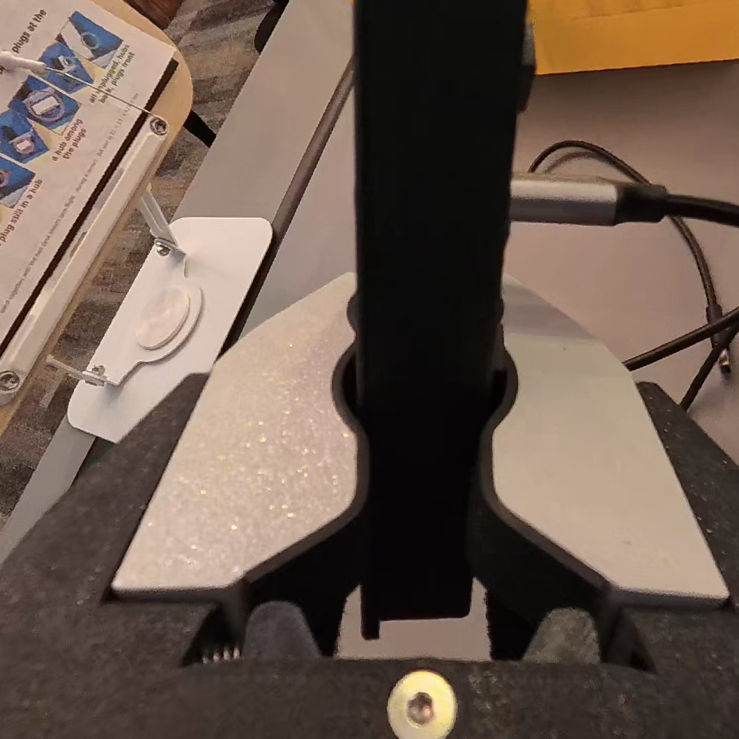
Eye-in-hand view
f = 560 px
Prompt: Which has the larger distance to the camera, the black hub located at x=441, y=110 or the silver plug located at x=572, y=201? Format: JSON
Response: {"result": "silver plug"}

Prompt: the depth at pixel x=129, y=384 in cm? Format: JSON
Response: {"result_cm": 52.9}

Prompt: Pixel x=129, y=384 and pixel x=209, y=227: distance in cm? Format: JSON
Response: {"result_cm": 16.5}

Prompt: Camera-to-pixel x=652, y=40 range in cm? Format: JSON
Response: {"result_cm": 33.3}

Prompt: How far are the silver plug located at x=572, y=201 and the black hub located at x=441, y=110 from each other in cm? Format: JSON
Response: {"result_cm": 4.6}

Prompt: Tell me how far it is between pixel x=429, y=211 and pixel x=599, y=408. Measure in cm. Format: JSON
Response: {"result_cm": 4.3}

